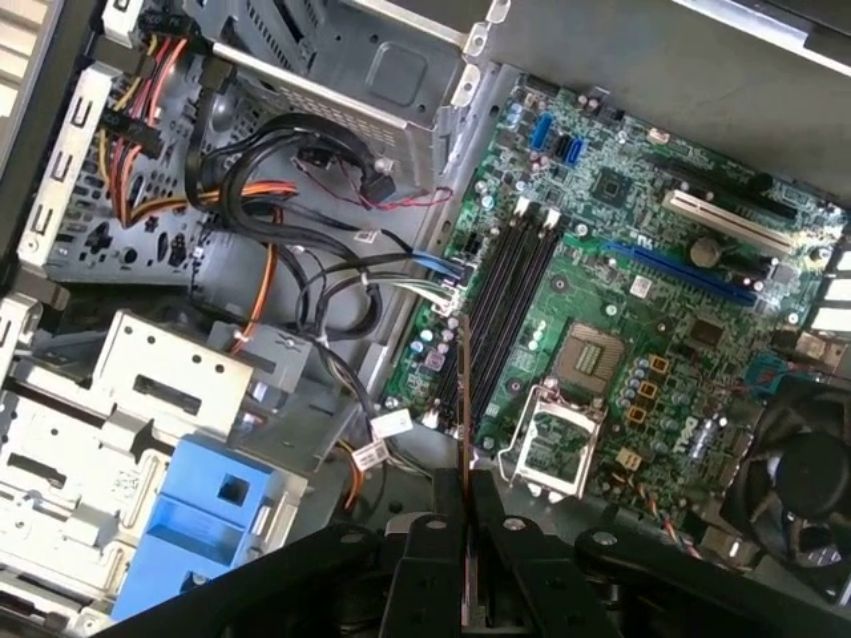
Q1. If this photo were rotated 180 degrees, which side would the square processor socket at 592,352 be on, right or left?
A1. Left

Q2. Where should a robot be, left or right of the motherboard at 645,269, to push it away from the side edge of the picture it's nearest?
A2. Right

Q3. If this photo were mirrored left to right, would the square processor socket end up on the left half?
A3. Yes

